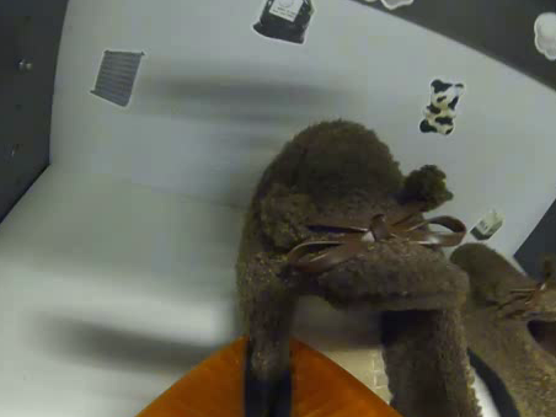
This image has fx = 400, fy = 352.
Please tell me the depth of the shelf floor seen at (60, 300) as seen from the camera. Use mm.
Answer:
190 mm
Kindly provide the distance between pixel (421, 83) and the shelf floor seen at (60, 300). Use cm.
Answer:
29.7 cm
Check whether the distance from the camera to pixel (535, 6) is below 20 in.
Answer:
yes
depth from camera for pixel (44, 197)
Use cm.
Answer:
25.3 cm
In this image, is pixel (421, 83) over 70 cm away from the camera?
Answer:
no
